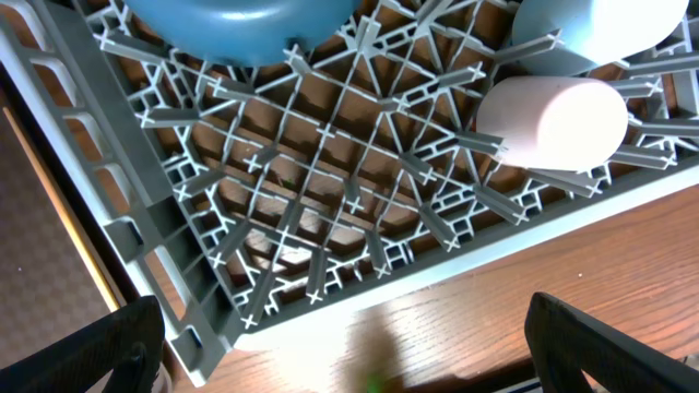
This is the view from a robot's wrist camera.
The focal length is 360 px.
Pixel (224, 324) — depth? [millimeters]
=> 320 millimeters
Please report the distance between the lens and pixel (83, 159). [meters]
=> 0.231 meters
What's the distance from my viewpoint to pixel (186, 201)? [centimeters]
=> 32.1 centimeters
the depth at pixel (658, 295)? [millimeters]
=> 372 millimeters
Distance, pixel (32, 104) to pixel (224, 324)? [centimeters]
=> 21.9 centimeters
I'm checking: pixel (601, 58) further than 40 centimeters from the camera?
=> No
